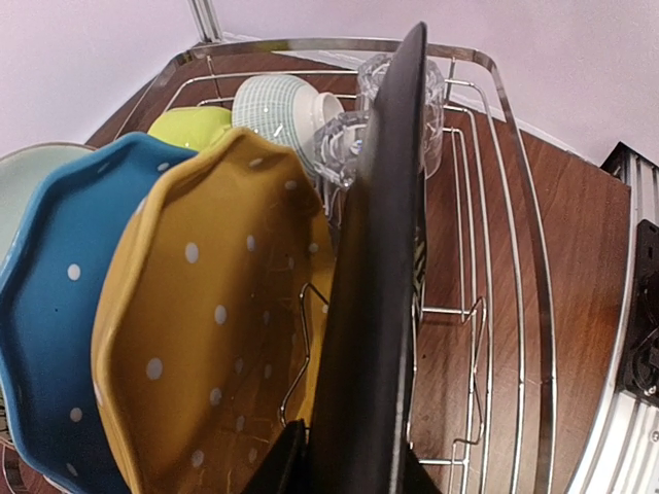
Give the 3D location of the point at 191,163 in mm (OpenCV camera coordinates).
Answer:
(-47, -31, 102)

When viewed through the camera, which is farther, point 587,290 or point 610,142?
point 610,142

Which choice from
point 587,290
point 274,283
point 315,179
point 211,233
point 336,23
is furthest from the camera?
point 336,23

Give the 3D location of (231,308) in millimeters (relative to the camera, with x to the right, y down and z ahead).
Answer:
(-46, 22, 144)

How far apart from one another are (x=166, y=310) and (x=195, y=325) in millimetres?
18

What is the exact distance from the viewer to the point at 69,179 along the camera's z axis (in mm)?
106

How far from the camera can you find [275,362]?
0.183 metres

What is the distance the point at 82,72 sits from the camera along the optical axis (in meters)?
0.370

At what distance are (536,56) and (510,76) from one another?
49 millimetres

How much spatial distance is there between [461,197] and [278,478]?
30.4 cm

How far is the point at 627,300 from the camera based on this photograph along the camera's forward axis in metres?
0.255

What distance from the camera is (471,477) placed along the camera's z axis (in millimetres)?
208

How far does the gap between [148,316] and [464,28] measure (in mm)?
443

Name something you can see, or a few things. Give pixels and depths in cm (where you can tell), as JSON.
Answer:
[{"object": "pale teal plate", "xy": [25, 185]}, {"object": "yellow-green bowl", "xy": [191, 126], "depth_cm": 22.2}, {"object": "white bowl", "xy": [278, 103], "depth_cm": 23.1}, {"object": "blue dotted plate", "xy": [61, 309], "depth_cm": 11.1}, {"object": "orange dotted plate", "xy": [217, 320], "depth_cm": 13.4}]

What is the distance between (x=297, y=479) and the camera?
73 millimetres

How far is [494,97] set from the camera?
384 mm

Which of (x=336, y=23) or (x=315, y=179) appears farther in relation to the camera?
(x=336, y=23)

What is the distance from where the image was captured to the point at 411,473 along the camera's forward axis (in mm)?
63
